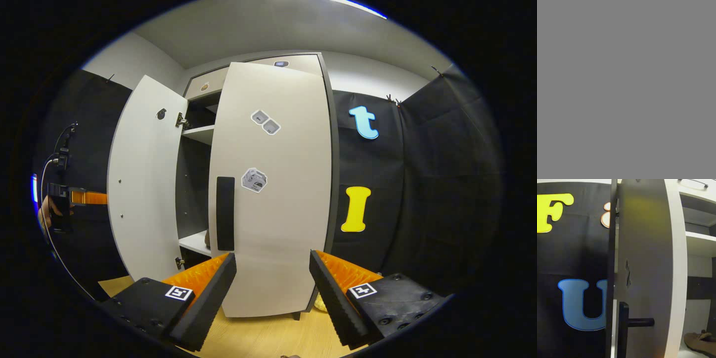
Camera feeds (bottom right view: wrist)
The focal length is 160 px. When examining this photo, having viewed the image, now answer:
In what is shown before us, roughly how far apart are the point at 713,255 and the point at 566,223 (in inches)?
32.97

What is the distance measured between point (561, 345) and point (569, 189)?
1155 mm

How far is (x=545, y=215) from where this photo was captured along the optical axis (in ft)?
2.737

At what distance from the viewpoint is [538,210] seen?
2.673ft

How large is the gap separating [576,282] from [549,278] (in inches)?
6.38

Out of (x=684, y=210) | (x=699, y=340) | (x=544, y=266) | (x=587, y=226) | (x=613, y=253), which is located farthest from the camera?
(x=587, y=226)

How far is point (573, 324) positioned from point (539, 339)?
9.67 inches

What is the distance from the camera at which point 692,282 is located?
2.284 ft

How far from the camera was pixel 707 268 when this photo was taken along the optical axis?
718mm

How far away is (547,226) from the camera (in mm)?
835

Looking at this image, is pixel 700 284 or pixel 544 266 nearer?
pixel 700 284

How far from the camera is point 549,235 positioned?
32.95 inches

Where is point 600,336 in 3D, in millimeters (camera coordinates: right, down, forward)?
(-155, 478, 880)

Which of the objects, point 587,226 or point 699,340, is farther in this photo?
point 587,226

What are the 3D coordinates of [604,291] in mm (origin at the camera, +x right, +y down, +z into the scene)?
(-127, 151, 922)

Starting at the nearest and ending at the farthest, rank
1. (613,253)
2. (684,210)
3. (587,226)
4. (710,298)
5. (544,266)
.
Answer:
(613,253), (684,210), (710,298), (544,266), (587,226)

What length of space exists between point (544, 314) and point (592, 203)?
0.846 m

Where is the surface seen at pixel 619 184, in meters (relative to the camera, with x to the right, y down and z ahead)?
(-0.014, -0.310, 0.446)

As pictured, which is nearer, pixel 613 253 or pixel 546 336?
pixel 613 253

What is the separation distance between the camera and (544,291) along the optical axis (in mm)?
795

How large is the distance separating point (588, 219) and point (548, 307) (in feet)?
2.140

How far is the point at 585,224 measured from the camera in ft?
3.036

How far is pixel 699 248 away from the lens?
23.17 inches
